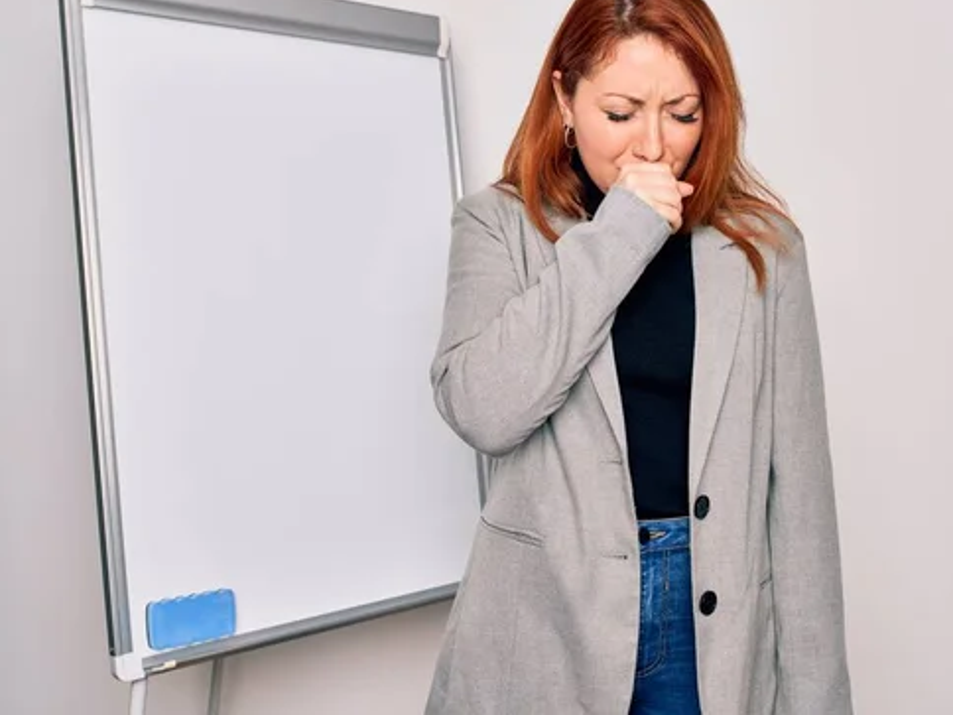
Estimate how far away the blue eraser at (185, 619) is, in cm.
166.3
